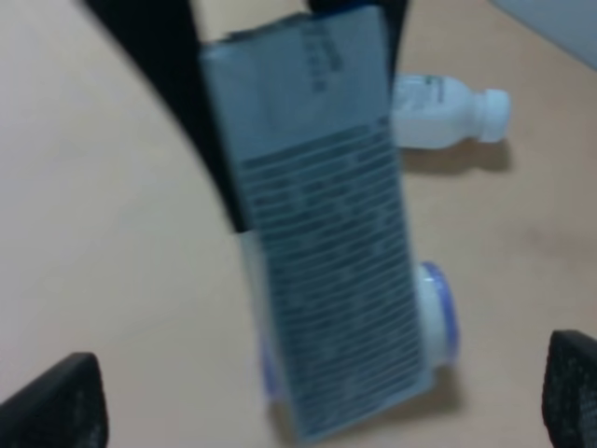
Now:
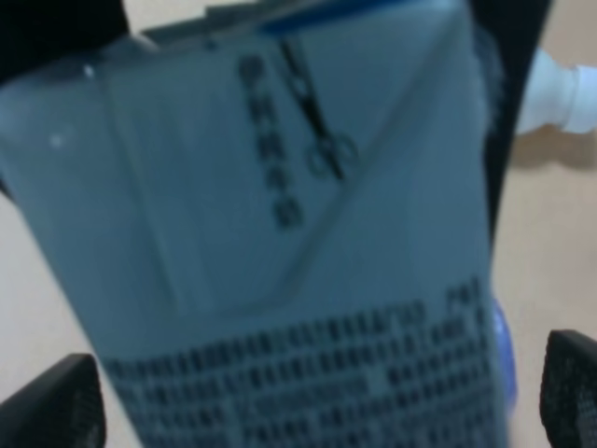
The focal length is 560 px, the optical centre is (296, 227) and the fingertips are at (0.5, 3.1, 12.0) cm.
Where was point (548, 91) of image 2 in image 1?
[464, 110]
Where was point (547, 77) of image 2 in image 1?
[462, 99]
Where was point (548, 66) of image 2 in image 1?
[463, 91]
